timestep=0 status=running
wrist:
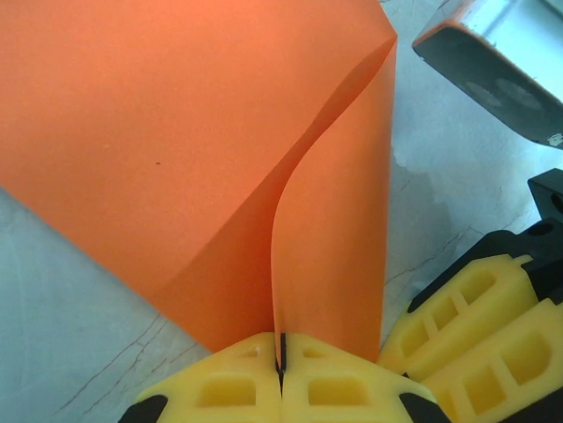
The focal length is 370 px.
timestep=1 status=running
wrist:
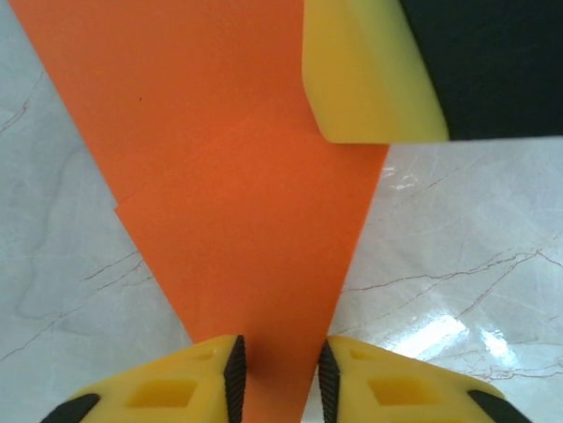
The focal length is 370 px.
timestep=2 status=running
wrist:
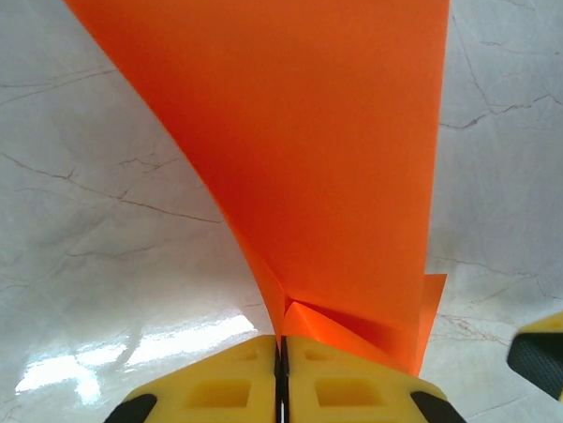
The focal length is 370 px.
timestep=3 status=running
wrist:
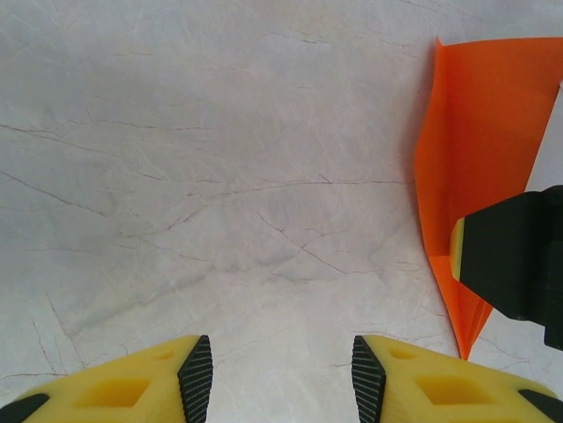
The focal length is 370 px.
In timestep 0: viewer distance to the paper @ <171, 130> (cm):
8
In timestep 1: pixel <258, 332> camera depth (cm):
10
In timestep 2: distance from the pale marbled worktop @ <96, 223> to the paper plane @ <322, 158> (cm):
7
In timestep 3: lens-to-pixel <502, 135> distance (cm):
21
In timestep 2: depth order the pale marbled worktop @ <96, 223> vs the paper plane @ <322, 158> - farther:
paper plane
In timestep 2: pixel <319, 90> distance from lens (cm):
12
